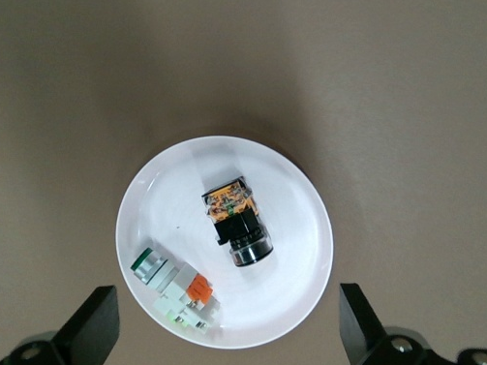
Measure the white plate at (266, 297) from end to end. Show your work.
Real size ≈ 18.3 cm
Opposite edges: (116, 242), (332, 242)
Apparent size = 332 − 116 = 216 px
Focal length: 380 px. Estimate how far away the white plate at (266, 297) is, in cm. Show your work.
Distance from the camera = focal length × real size ÷ apparent size = 380 × 18.3 ÷ 216 = 32.2 cm
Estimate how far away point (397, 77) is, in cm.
29.6
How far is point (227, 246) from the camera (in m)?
0.326
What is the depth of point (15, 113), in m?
0.337
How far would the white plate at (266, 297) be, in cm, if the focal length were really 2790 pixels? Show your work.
Distance from the camera = focal length × real size ÷ apparent size = 2790 × 18.3 ÷ 216 = 236.4 cm
